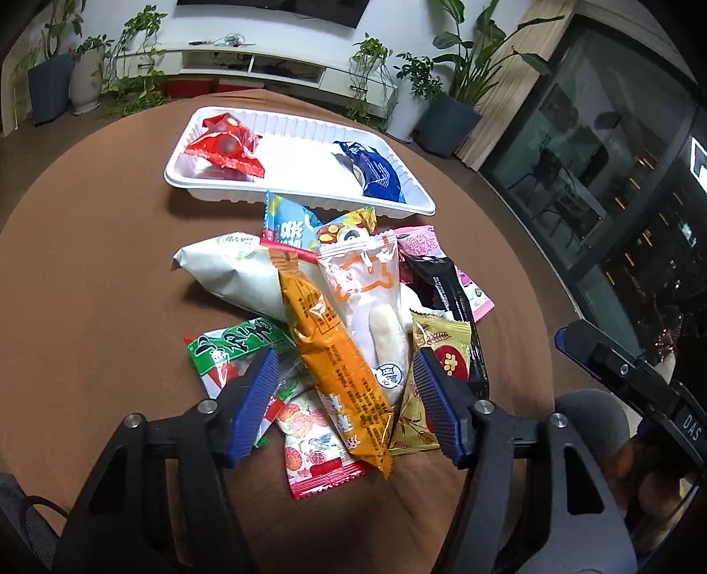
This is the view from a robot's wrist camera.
If I'm looking through this camera, how far away is the blue packet at (376, 172)? Answer in m. Round it. Answer in JSON.
Answer:
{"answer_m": 0.31}
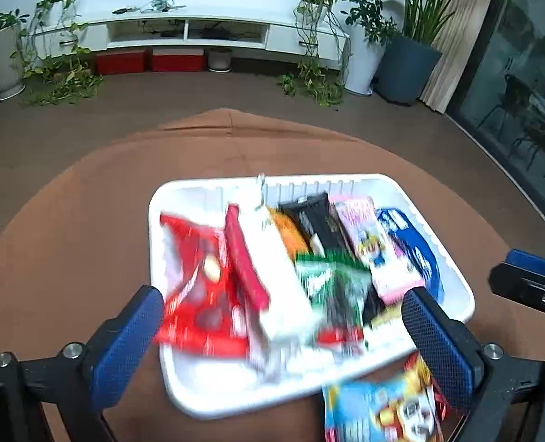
If I'm looking through this camera, how far away is the spot at pixel (73, 116)? Answer in m. Round it. Answer in JSON.
Answer:
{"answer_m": 1.24}
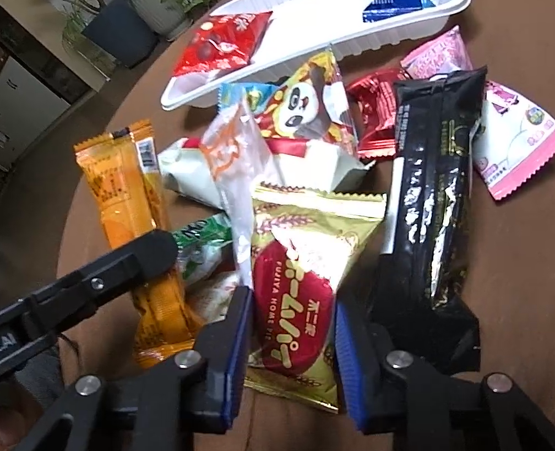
If I'm looking through this camera, how far away is the spot at pixel (307, 431)? Answer in m. Round it. Answer in JSON.
Answer:
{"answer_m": 0.13}
